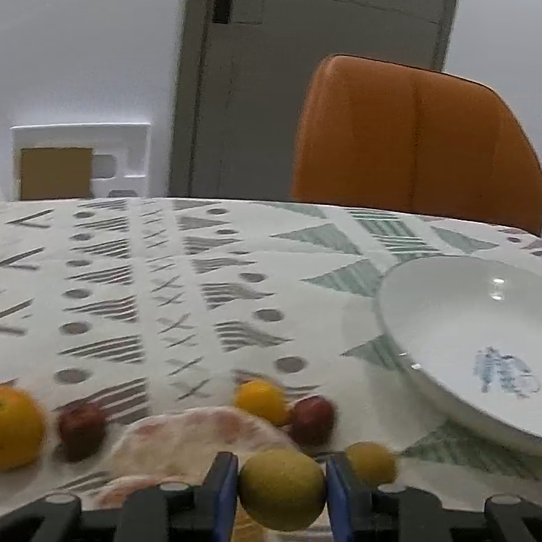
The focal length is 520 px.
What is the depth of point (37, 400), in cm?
24.2
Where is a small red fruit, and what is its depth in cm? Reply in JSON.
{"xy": [312, 415], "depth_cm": 24.9}
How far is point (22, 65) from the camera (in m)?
1.318
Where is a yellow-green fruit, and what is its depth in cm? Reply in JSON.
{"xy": [281, 481], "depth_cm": 13.0}
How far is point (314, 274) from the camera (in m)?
0.396
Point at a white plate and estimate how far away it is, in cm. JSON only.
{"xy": [491, 339], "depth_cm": 35.8}
